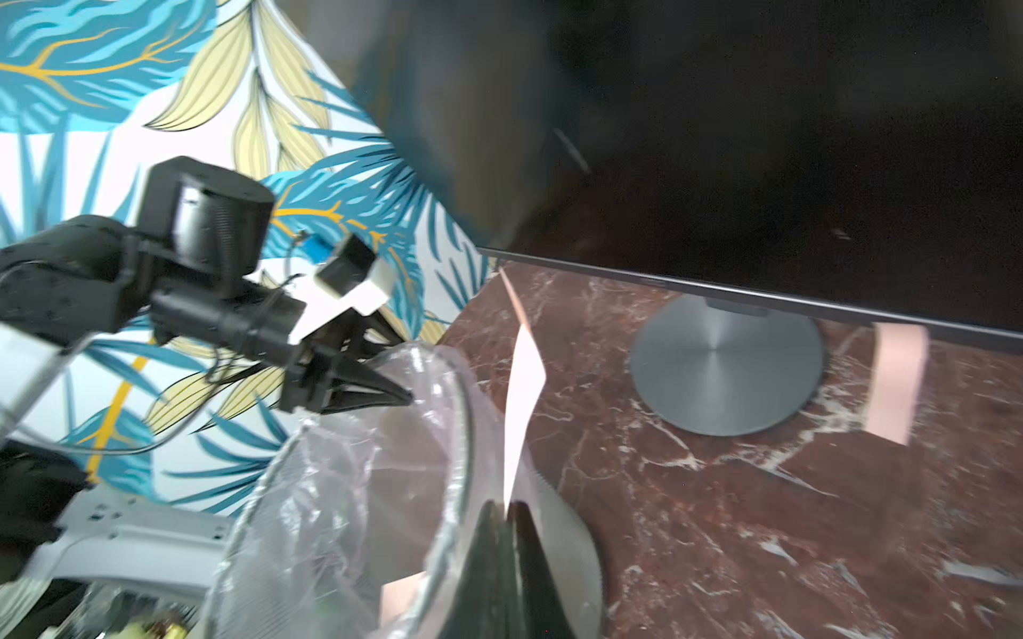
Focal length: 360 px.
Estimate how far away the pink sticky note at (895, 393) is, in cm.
20.9
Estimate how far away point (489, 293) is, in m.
0.821
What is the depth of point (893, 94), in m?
0.134
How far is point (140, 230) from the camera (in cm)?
24.7
